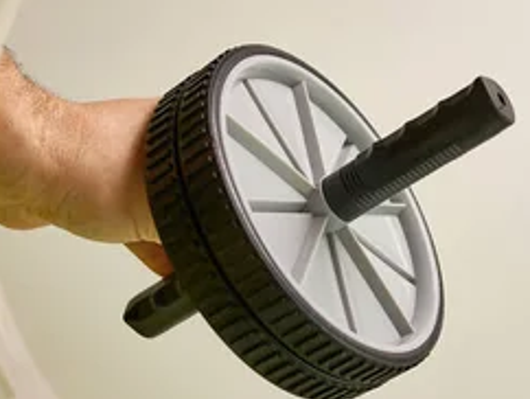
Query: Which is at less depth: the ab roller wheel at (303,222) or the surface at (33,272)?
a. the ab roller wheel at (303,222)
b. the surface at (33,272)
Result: a
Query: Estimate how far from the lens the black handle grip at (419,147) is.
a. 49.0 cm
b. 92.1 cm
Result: a
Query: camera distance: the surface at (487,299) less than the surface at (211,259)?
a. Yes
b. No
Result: b
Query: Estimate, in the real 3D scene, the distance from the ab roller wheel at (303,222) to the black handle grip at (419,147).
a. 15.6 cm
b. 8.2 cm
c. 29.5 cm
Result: b
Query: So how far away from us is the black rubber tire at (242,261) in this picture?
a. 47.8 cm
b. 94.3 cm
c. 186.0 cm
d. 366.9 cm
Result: a
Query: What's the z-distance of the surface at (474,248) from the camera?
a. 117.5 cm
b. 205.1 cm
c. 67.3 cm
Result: c
